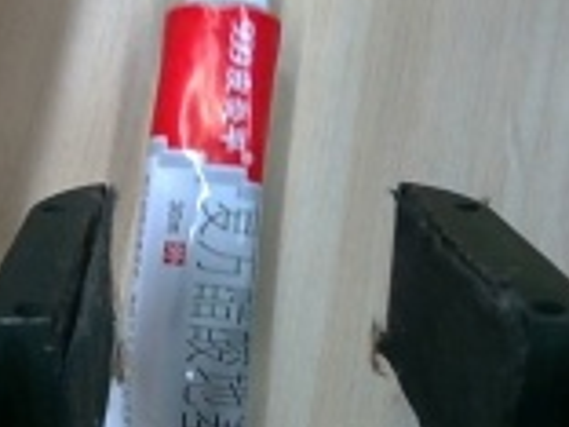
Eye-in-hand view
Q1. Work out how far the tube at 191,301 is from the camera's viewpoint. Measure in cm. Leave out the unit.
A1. 12.5

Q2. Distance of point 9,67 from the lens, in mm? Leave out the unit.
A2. 146

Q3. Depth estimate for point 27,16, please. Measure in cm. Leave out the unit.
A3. 14.8

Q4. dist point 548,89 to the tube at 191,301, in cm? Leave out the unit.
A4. 8.0

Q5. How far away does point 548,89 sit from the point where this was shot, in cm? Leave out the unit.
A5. 15.5

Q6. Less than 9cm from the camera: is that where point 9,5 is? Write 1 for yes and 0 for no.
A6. 0

